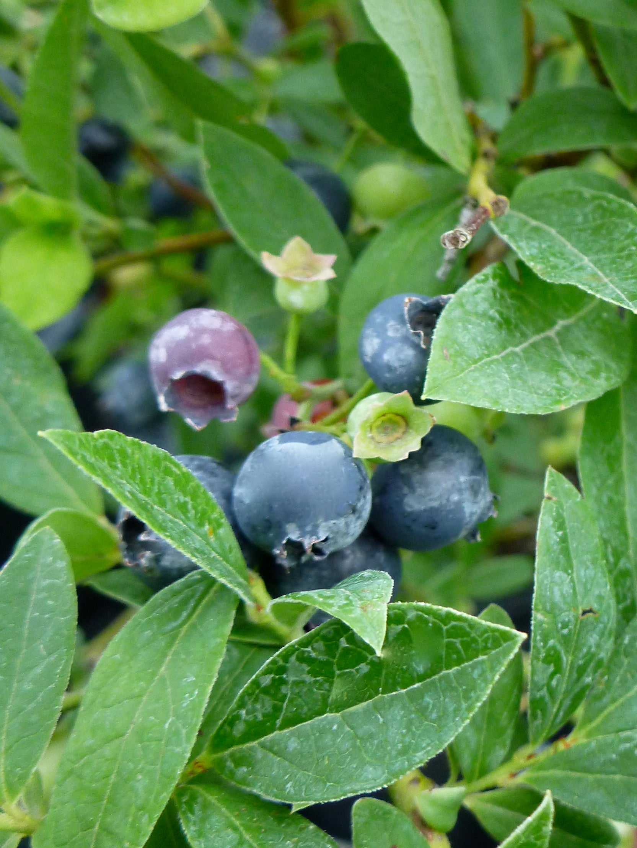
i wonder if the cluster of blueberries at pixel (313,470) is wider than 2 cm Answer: yes
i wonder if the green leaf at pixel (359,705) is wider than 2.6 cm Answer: no
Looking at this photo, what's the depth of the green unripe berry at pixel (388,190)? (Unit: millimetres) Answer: 165 mm
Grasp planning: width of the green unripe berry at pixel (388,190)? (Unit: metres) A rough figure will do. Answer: 0.01 m
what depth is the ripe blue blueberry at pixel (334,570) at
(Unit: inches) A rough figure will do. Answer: 5 in
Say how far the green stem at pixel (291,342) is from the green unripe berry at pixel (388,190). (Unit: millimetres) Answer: 43 mm
